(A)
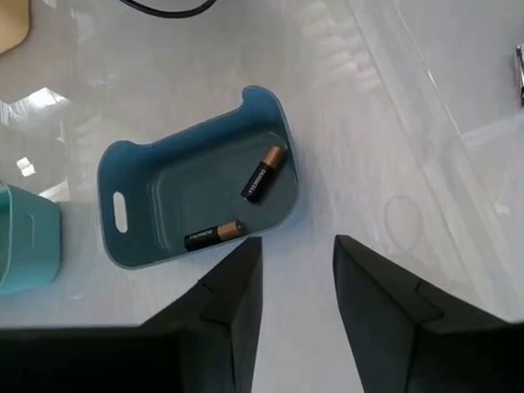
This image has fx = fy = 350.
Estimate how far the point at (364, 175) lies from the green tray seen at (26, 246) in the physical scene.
11.5 in
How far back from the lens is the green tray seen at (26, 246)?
12.2 in
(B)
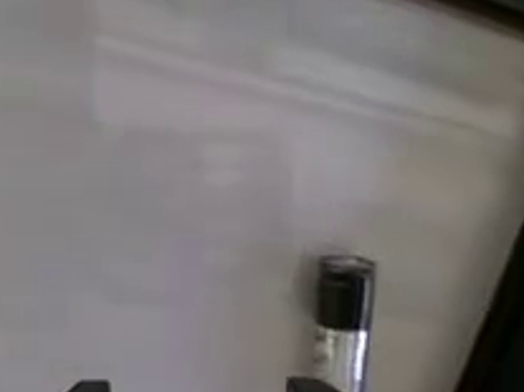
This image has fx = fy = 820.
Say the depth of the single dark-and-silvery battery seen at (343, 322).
6.3 in
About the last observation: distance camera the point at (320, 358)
6.4 in
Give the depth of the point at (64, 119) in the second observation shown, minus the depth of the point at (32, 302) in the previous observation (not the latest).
-8.4 in
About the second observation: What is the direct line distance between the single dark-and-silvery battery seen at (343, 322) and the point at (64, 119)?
2.5 in
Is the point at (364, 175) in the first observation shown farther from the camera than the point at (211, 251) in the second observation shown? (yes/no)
yes
